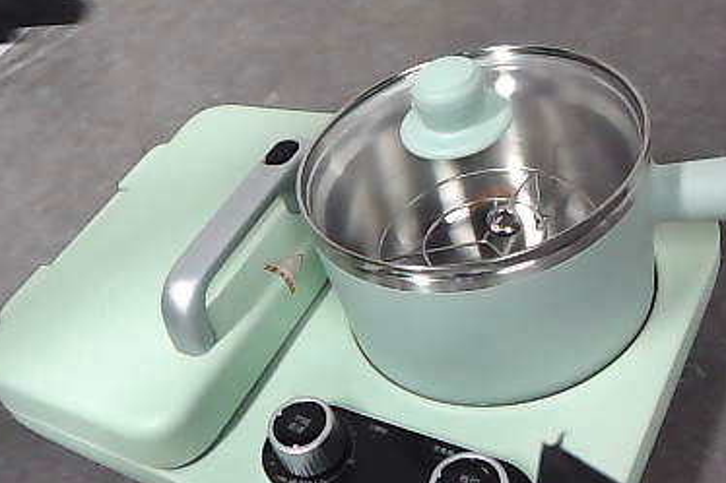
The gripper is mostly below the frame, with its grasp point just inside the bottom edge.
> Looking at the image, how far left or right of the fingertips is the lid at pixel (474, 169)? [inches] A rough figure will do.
Right by 4 inches
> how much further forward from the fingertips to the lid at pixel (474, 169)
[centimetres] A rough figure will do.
27 centimetres
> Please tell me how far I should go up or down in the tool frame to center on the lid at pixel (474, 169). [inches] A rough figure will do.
Down by 1 inch
